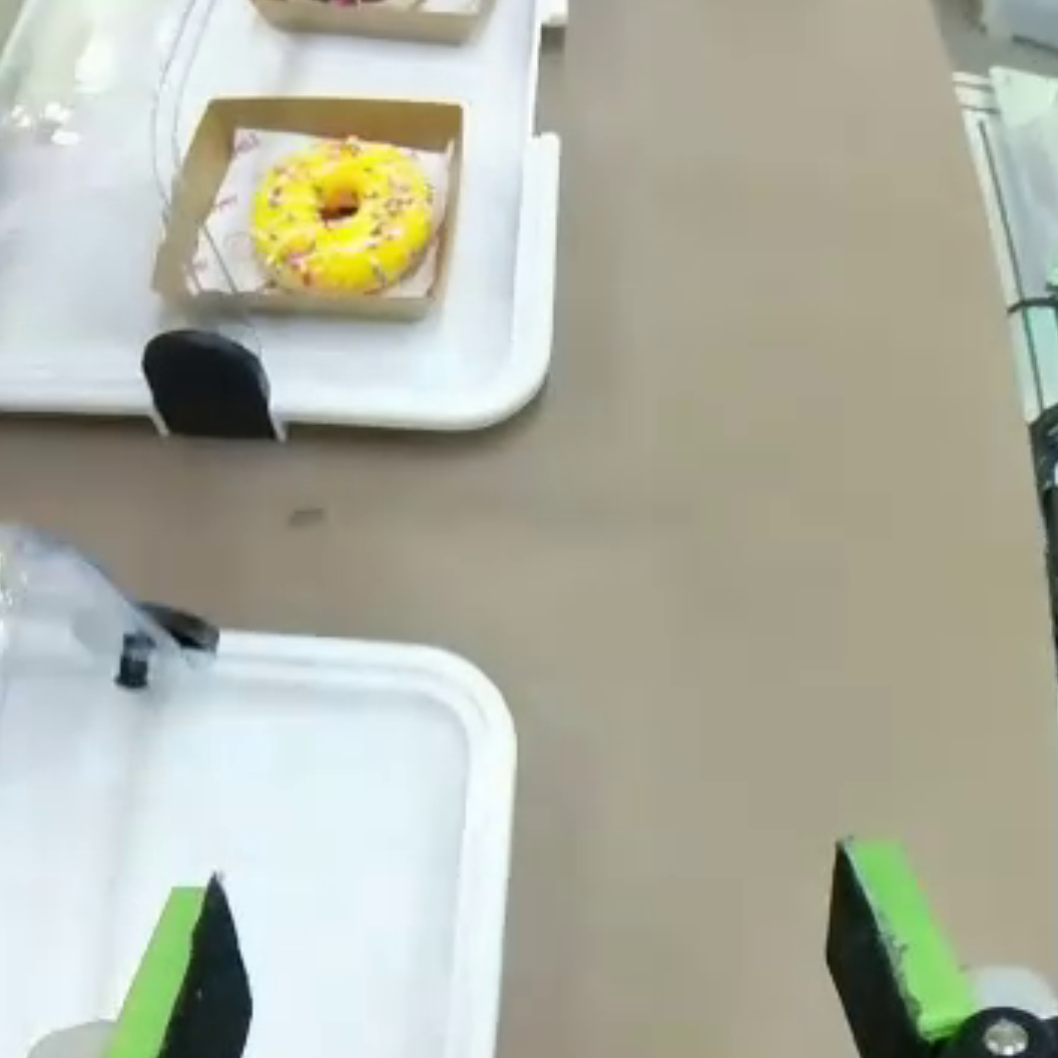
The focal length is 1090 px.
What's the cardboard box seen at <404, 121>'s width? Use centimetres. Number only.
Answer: 15
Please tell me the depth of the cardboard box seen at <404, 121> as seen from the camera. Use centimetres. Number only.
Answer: 55
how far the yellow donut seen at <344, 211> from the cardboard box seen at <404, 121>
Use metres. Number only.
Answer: 0.07
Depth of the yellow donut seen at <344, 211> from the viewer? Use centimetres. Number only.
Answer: 53
